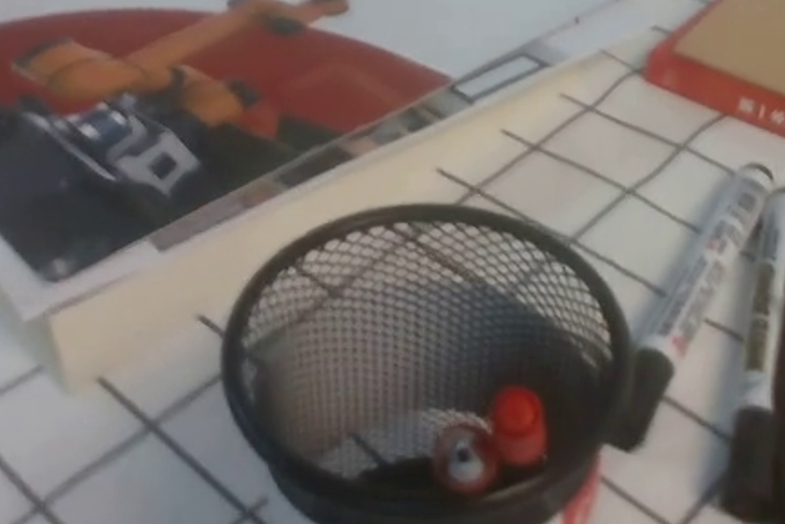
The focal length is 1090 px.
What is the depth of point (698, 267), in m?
0.386
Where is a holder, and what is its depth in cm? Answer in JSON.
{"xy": [298, 354], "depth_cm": 27.1}
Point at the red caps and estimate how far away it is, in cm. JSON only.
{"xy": [515, 423], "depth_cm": 25.6}
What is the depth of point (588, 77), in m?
0.512
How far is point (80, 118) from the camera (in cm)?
42.3
